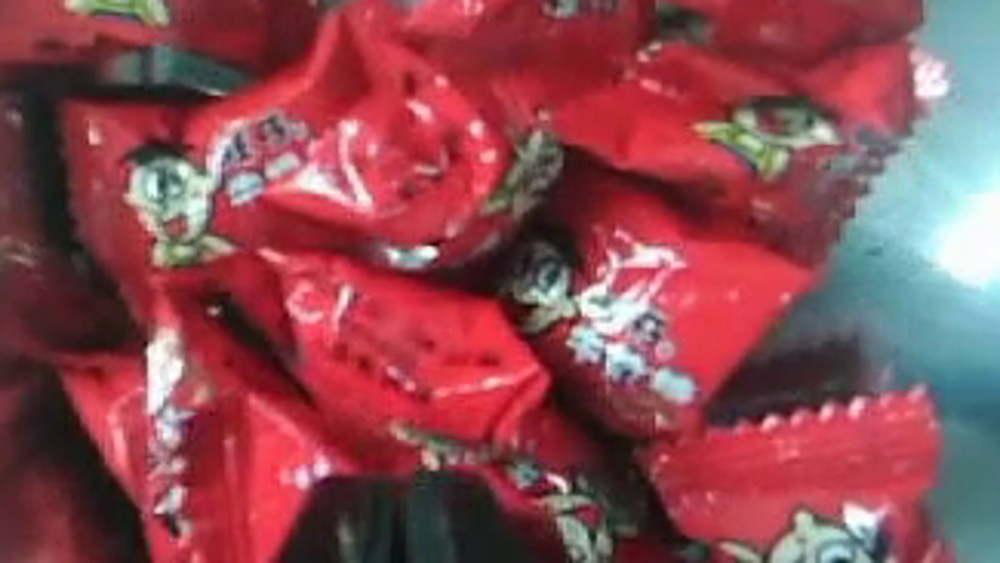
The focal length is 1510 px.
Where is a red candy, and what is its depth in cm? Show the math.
Position in the image: (644, 303)
Opposite edges: (545, 225), (735, 367)
Size in the image = sqrt((735 - 545)^2 + (367 - 225)^2) = 237 px
Real size: about 2.4 cm
Depth = focal length * real size / size in the image = 1510 * 2.4 / 237 = 15.3 cm
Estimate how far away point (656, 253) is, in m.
0.154
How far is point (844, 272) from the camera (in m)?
0.168
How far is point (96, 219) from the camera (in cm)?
16.7
